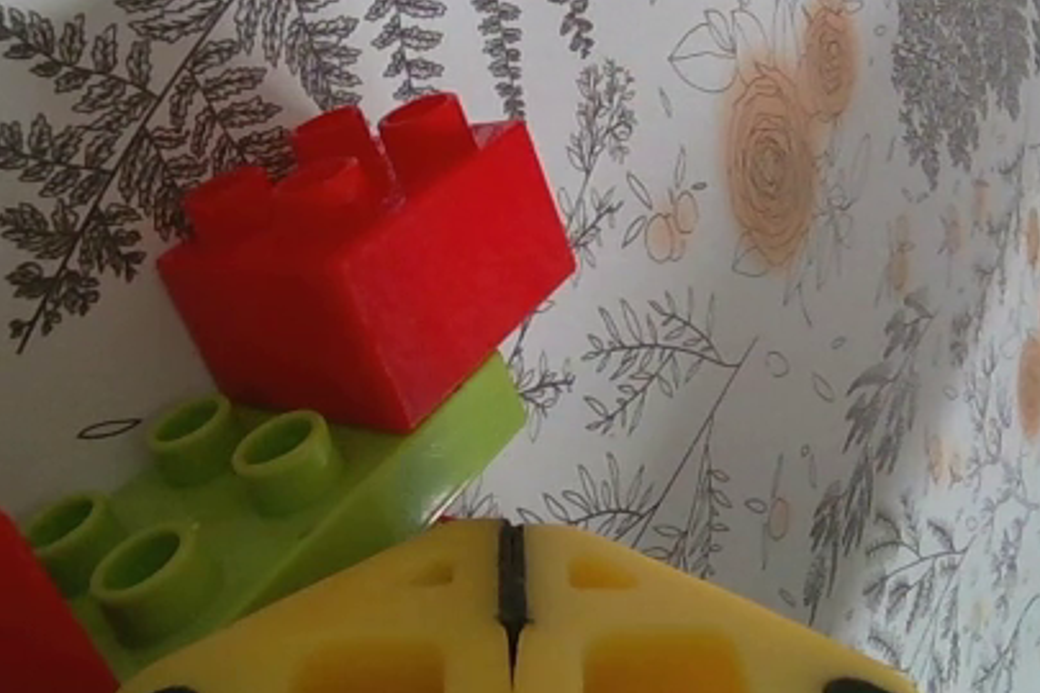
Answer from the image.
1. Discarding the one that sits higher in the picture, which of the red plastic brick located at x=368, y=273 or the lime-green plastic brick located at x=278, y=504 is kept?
The lime-green plastic brick.
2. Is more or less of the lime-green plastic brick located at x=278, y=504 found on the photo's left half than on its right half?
More.
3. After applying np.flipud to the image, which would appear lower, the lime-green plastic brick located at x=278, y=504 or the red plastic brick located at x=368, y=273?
The red plastic brick.
